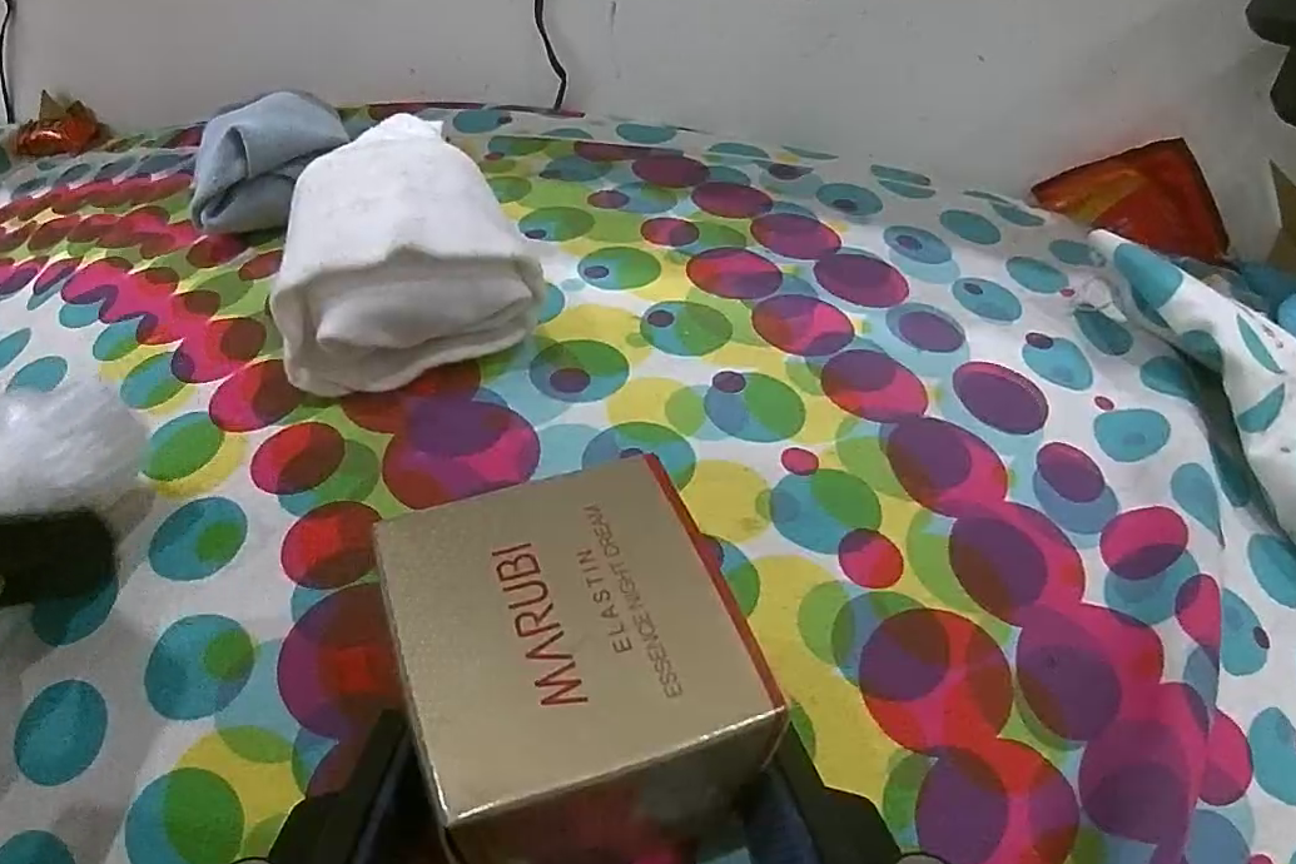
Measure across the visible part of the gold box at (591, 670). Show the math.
Actual size ~ 4.1 cm
Edges: (412, 718), (748, 629)
Apparent size = sqrt((748 - 412)**2 + (718 - 629)**2) = 348 px
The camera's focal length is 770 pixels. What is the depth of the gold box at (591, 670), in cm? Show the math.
Distance from the camera = focal length * actual size / apparent size = 770 * 4.1 / 348 = 9.1 cm
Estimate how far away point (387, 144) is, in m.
0.18
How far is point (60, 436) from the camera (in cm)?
13.3
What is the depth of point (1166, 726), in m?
0.11
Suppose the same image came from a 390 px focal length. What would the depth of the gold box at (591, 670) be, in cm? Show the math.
Distance from the camera = focal length * actual size / apparent size = 390 * 4.1 / 348 = 4.6 cm
